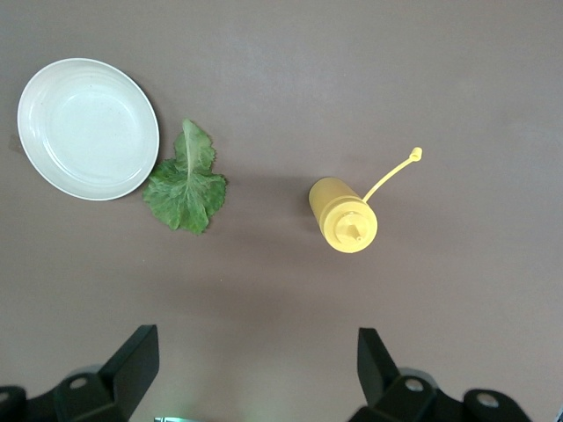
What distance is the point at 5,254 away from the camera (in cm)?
55.3

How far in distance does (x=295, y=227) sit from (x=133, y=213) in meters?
0.260

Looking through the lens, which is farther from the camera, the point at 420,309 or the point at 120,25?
the point at 420,309

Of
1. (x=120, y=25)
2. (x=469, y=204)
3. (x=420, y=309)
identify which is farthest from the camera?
(x=420, y=309)

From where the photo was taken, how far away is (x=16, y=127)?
502mm

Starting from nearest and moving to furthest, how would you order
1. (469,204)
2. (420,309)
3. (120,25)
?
(120,25), (469,204), (420,309)

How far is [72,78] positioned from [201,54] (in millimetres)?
184

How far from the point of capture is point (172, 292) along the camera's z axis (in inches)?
22.77

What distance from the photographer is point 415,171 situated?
1.750 feet

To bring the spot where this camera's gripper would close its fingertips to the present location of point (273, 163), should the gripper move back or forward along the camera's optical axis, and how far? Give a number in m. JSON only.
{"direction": "forward", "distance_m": 0.362}

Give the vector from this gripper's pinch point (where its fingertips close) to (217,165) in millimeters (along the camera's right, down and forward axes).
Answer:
(-91, -132, 363)

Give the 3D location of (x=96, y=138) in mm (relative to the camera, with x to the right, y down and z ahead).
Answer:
(-280, -111, 505)

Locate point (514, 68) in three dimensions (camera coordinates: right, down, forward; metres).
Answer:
(0.340, -0.213, 0.497)

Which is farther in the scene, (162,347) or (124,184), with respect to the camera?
(162,347)

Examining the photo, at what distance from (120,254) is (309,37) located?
1.468 ft

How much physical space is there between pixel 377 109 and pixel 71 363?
2.240 feet

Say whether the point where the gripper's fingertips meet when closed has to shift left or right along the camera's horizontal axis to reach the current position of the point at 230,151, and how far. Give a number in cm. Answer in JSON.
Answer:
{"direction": "left", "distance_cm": 7.0}

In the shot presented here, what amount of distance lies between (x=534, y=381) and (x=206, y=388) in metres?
0.620

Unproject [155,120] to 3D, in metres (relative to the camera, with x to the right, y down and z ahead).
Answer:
(-0.183, -0.132, 0.483)

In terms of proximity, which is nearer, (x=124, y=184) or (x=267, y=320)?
(x=124, y=184)

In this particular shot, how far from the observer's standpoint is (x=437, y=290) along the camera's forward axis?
58.8cm

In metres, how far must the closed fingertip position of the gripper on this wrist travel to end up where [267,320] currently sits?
0.451

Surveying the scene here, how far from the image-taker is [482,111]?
0.511 m

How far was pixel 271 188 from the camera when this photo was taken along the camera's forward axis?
0.537 m

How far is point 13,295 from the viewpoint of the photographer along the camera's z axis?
572mm

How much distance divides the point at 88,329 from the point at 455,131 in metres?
0.693

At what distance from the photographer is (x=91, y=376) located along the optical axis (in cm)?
11.2
